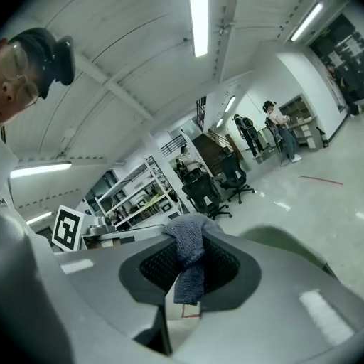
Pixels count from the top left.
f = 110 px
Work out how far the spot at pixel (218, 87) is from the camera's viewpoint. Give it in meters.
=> 2.207 m
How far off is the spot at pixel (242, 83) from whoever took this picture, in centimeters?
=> 254.7 cm
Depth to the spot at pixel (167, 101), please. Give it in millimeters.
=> 2244 mm
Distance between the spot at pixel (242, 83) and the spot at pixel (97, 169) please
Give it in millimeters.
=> 5423 mm
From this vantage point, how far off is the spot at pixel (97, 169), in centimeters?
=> 276.3 cm
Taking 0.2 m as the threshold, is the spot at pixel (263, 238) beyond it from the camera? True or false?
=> true
